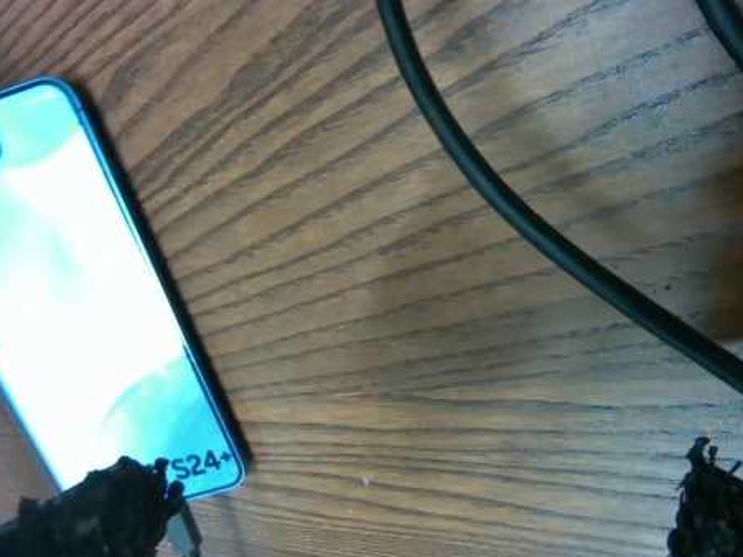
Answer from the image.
### Along the approach direction, how far must the gripper still advance to reach the phone in cm? Answer in JSON.
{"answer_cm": 10.8}

### Do we move right or left to line up with the phone? Answer in JSON.
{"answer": "left"}

